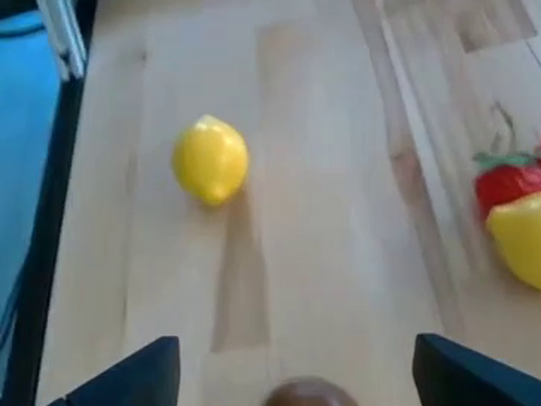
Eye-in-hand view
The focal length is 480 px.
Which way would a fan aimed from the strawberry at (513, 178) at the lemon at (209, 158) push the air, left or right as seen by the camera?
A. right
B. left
B
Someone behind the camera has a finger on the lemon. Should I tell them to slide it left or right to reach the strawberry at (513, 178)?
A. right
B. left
A
